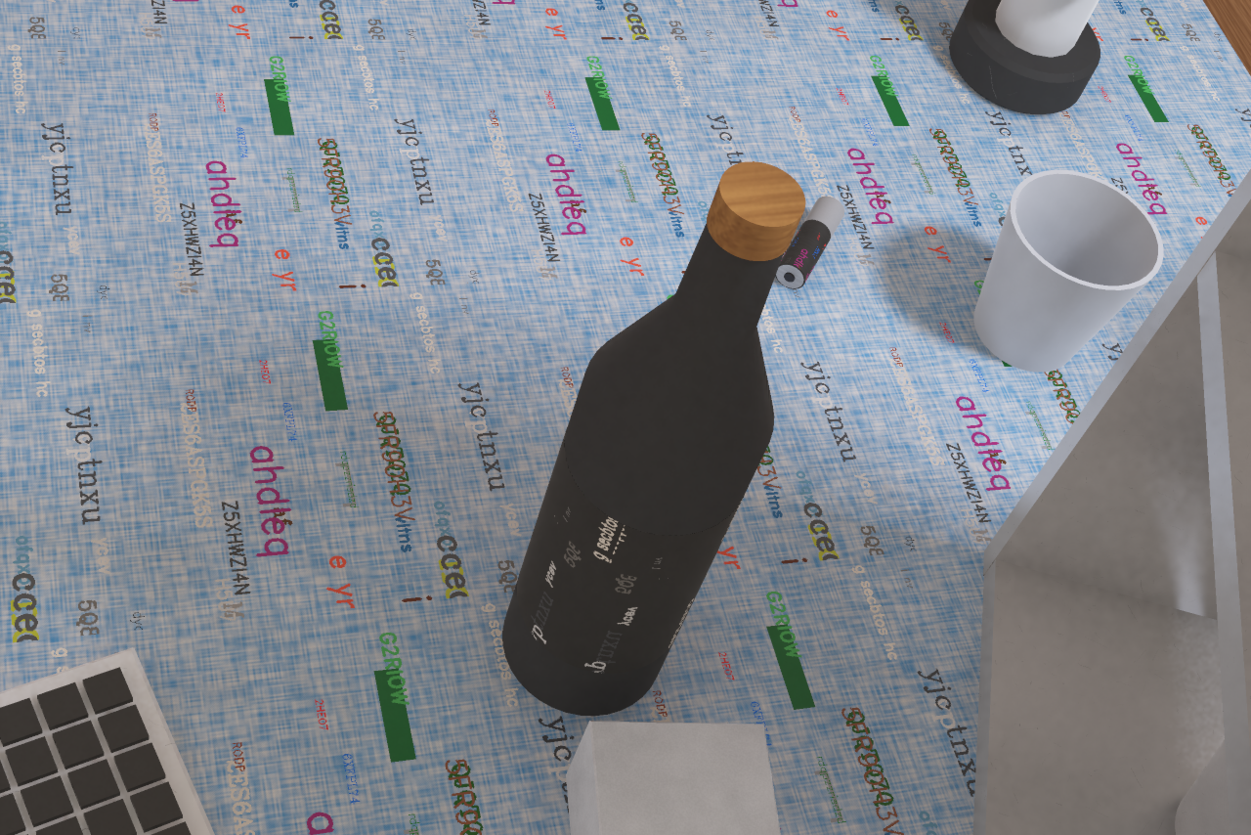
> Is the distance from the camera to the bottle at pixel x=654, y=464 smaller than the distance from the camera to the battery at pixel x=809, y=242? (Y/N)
Y
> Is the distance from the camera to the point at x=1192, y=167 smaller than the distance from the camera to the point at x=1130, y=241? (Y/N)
N
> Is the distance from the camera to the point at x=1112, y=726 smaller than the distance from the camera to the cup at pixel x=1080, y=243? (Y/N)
Y
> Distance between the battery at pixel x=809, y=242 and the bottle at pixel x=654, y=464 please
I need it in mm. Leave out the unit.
369
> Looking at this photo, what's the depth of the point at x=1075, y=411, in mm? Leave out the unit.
983
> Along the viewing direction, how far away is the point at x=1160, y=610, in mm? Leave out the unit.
890
